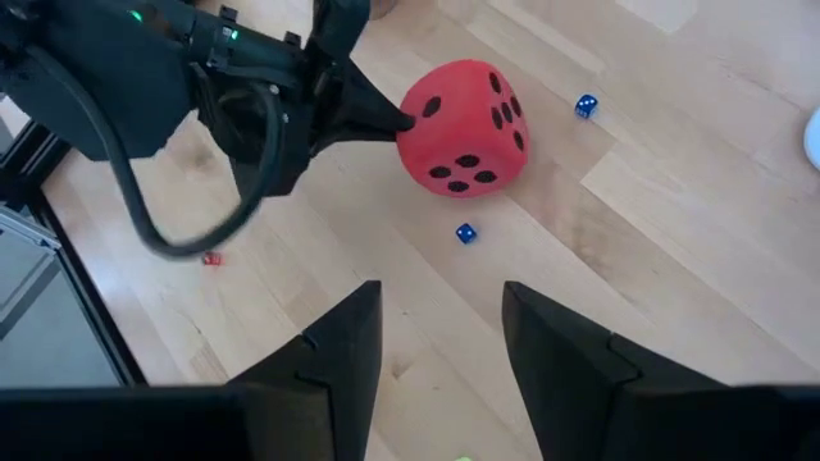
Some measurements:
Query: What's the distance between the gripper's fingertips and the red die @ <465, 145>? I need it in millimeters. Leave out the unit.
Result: 205
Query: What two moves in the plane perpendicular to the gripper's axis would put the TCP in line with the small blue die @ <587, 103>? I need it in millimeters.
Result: 140 right, then 32 up
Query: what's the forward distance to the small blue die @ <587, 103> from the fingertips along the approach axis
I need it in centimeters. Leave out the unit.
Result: 26.7
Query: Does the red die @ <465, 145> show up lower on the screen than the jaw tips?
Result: no
